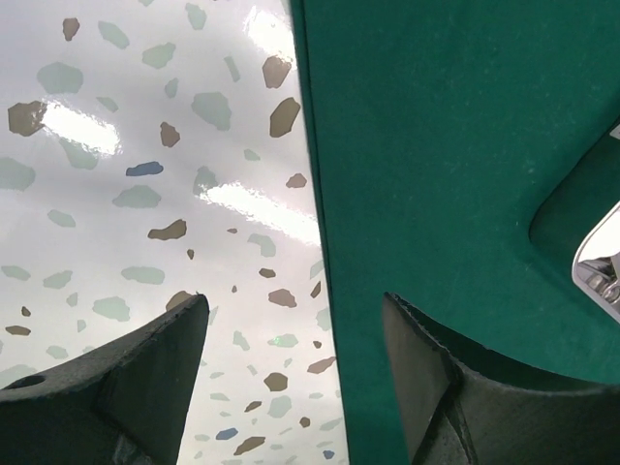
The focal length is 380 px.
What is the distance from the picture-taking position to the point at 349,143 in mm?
199

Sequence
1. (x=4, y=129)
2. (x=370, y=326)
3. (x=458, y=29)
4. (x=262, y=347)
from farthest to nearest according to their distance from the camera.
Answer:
(x=370, y=326), (x=262, y=347), (x=458, y=29), (x=4, y=129)

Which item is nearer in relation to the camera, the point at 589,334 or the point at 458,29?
the point at 458,29

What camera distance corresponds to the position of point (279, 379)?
26.6cm

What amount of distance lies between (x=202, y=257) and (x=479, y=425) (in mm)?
166

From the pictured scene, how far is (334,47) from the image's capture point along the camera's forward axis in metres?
0.174

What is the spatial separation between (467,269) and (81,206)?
242 millimetres

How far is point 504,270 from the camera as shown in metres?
0.285

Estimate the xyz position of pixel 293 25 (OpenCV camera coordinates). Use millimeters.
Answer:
(-10, -93, 165)

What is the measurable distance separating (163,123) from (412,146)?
0.426 feet

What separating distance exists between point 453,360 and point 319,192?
0.139 meters

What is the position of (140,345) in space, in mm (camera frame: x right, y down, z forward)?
(-44, 27, 93)

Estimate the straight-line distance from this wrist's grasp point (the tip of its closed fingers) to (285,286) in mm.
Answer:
83

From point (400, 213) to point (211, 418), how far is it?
191 millimetres

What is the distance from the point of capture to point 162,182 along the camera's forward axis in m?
0.179

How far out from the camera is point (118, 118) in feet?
0.529

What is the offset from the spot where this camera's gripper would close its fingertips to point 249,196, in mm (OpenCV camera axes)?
(-27, -45, 48)

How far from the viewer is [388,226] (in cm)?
23.2

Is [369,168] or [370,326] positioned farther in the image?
[370,326]

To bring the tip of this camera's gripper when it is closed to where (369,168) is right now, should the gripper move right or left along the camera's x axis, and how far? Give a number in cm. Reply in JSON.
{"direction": "right", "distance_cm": 3.8}

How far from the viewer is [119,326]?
208 mm

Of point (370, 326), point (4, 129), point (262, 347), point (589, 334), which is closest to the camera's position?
point (4, 129)

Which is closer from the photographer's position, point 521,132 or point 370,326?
point 521,132

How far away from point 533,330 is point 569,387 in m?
0.326

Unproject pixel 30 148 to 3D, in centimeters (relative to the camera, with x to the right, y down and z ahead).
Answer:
(-11.9, -3.6, 15.6)

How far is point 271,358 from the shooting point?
0.255m

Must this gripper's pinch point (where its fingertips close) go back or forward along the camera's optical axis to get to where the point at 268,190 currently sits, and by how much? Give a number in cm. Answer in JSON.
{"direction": "forward", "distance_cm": 5.0}
